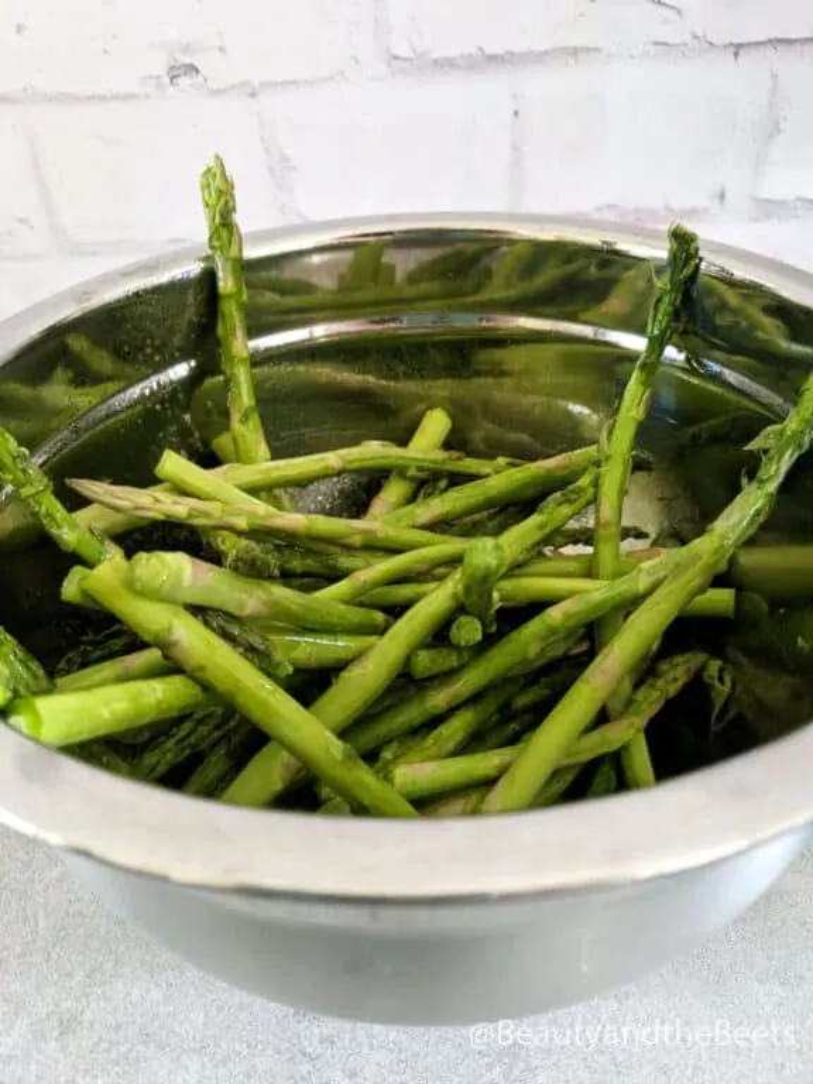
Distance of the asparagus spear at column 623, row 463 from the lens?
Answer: 46.9 cm
